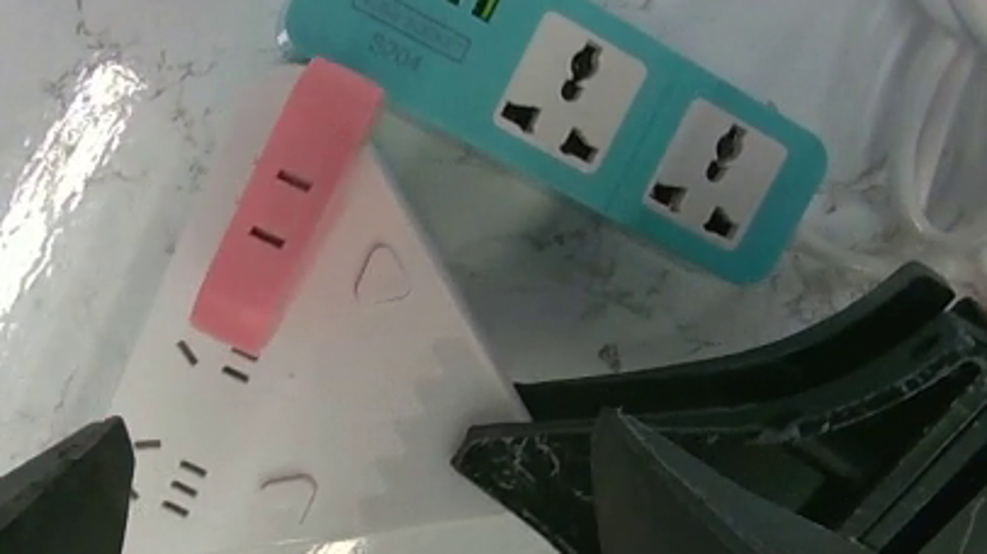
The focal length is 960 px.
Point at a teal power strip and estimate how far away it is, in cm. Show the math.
Location: (482, 47)
Endpoints: (512, 167), (597, 9)
Span in pixels = √((597 − 512)² + (167 − 9)²) = 179 px
Real span ≈ 4.8 cm
Depth = focal length × real span ÷ span in pixels = 960 × 4.8 ÷ 179 = 25.7 cm
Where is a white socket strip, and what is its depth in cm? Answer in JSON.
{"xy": [319, 441], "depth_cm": 25.4}
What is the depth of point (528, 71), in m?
0.257
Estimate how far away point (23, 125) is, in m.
0.269
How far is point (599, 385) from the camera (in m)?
0.269
